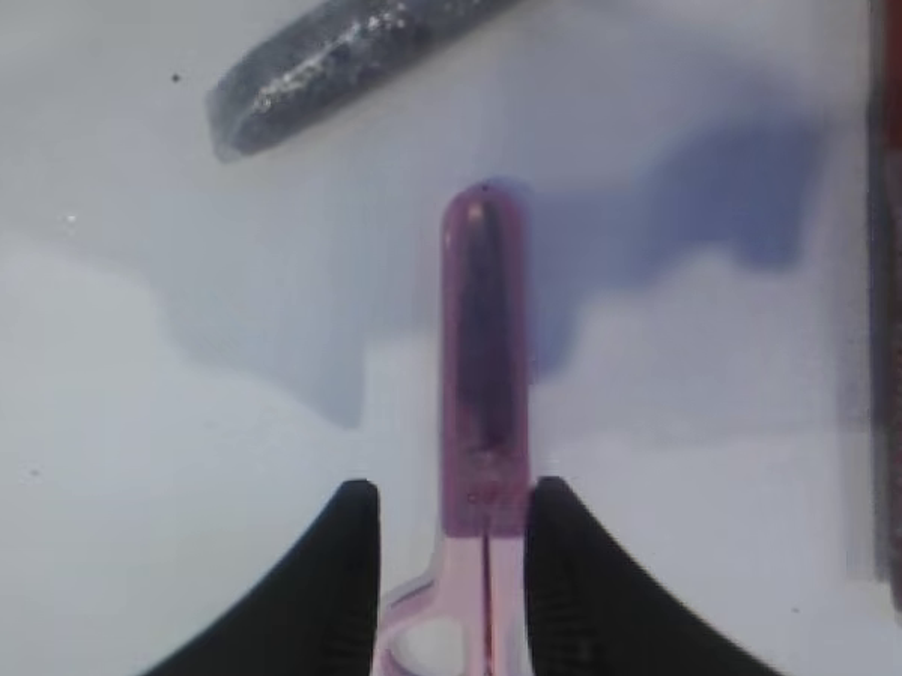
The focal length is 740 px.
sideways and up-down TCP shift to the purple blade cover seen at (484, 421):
0.006 m to the right, then 0.006 m up
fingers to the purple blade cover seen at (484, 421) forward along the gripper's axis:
0.027 m
